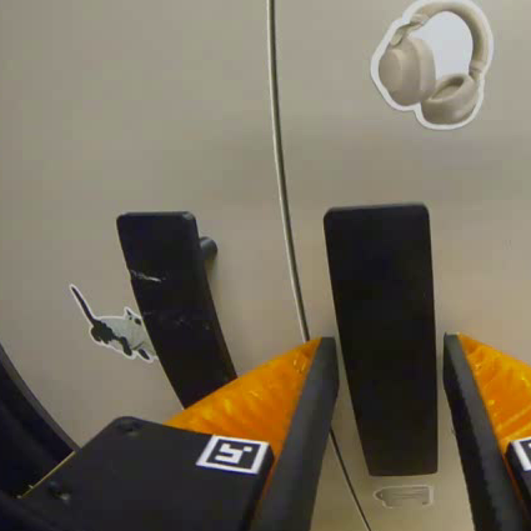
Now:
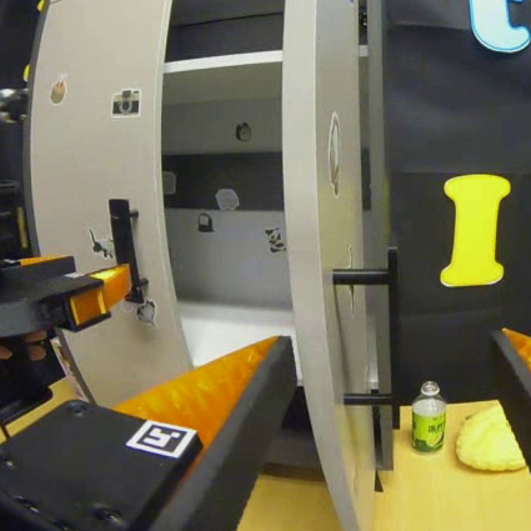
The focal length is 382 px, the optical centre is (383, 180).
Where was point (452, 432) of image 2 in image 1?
out of view
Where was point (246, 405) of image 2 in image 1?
on the gripper
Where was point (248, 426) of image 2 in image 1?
on the gripper
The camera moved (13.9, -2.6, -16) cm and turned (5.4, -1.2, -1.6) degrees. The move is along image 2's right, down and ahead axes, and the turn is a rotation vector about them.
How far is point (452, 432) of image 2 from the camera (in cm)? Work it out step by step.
Same point in image 1: out of view, so can't triangulate
Estimated depth ≈ 62.2 cm
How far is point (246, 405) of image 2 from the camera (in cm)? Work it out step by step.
Same point in image 1: it moves with the camera, so can't triangulate
Estimated depth ≈ 8.6 cm
